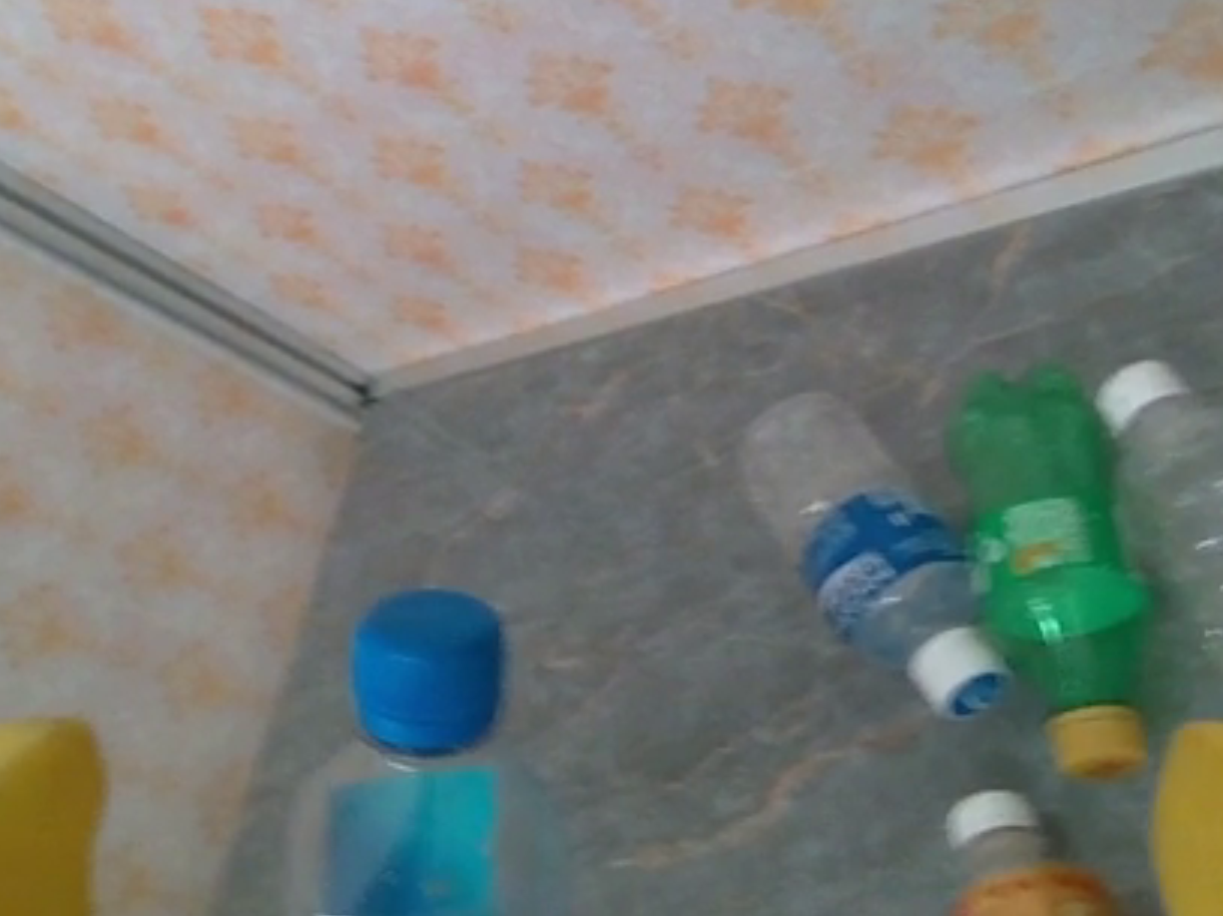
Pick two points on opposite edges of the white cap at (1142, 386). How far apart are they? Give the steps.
Real span ≈ 3.0 cm
Endpoints: (1100, 412), (1169, 370)
Span in the image = √((1169 - 1100)² + (412 - 370)²) = 81 px
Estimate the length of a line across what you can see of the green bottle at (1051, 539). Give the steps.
Real span ≈ 15.6 cm
Endpoints: (1020, 378), (1099, 776)
Span in the image = √((1099 - 1020)² + (776 - 378)²) = 406 px
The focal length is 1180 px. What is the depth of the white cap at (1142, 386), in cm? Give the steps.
Distance = focal length · real span / span in the image = 1180 · 3.0 / 81 = 43.7 cm
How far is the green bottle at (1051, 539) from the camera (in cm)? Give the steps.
Distance = focal length · real span / span in the image = 1180 · 15.6 / 406 = 45.3 cm
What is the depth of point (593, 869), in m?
0.57
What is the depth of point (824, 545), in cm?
49.3
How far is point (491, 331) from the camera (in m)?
0.89
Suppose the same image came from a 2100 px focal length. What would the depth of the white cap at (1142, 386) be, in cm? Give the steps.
Distance = focal length · real span / span in the image = 2100 · 3.0 / 81 = 77.8 cm
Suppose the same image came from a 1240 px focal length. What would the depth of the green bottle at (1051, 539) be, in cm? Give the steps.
Distance = focal length · real span / span in the image = 1240 · 15.6 / 406 = 47.6 cm
